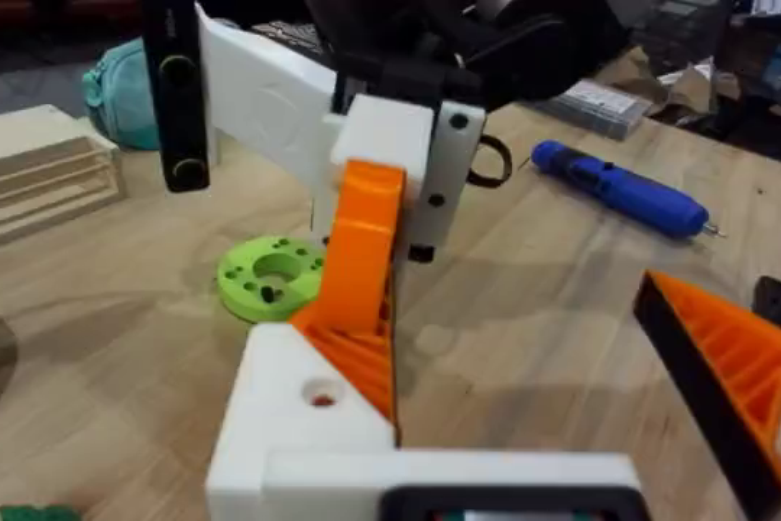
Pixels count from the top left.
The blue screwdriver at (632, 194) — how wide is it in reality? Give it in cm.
4.2cm

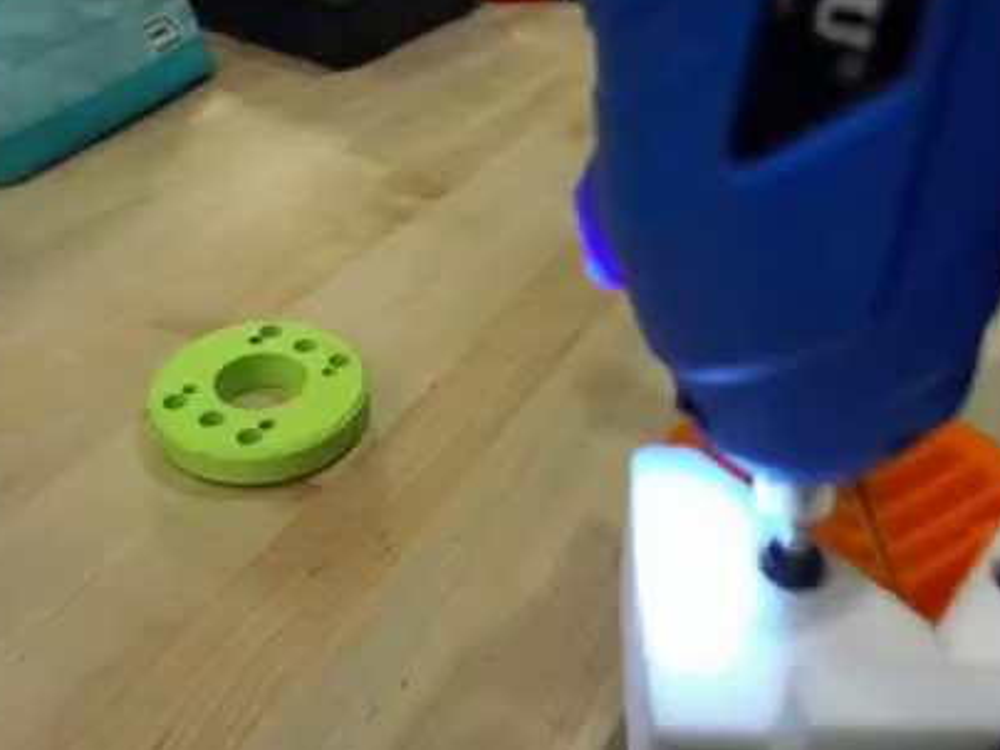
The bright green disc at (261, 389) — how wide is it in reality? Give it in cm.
8.7cm

